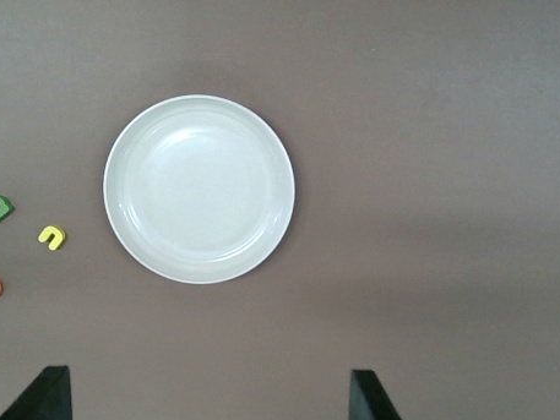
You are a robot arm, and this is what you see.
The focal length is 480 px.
**Question:** Compute the norm of the vector from pixel column 208, row 181 to pixel column 234, row 244. Give it in centimeters. Digits only.
**Answer:** 7.4

**Question:** What's the distance from my viewpoint to pixel column 81, row 54, in centimeters? Digits only.
**Answer:** 47.9

**Question:** Need depth of pixel column 32, row 158 from the camera. Give it in centimeters. Digits only.
**Answer:** 49.7

**Question:** Range to pixel column 239, row 258, in centimeters? Digits only.
**Answer:** 51.4

**Question:** Pixel column 61, row 234 is how far from the camera, in centimeters? Digits only.
**Answer:** 50.9

**Question:** If you measured straight from pixel column 416, row 334 to pixel column 239, row 258 with a ruler, what would you get, in centimeters? Digits only.
**Answer:** 22.0

